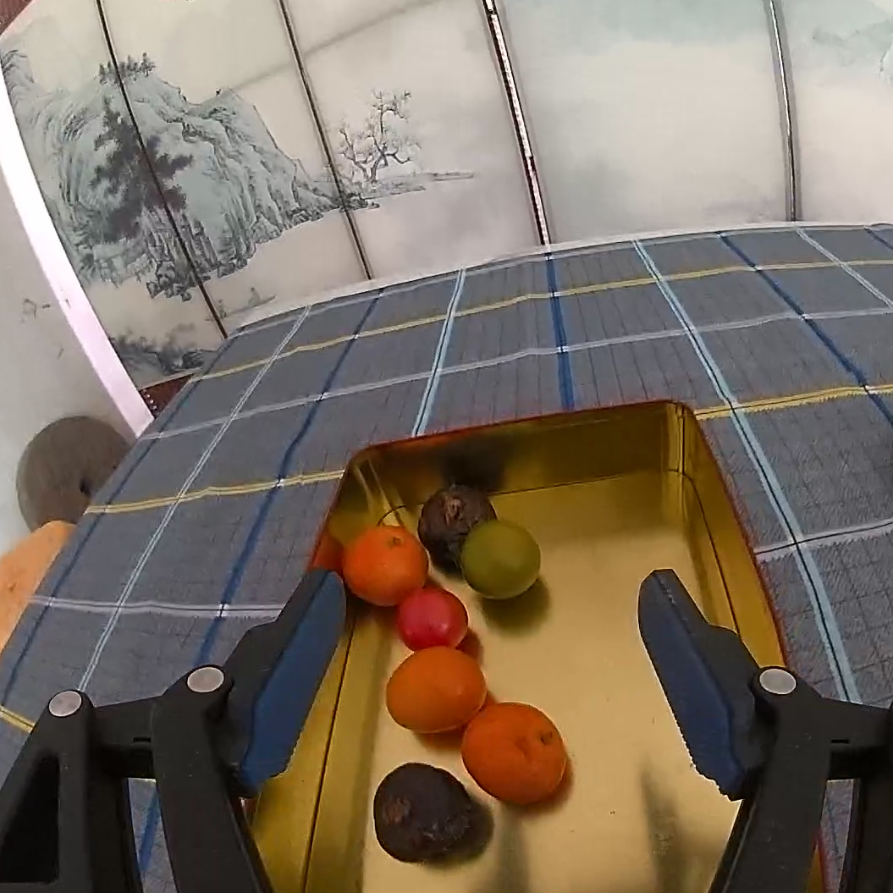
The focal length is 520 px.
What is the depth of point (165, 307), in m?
1.280
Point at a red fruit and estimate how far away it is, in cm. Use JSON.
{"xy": [432, 619], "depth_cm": 20.3}
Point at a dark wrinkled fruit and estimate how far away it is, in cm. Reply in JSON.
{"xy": [423, 806], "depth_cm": 13.9}
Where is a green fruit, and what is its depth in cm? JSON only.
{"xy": [503, 558], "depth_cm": 21.7}
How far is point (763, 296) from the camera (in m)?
0.399
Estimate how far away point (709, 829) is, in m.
0.131
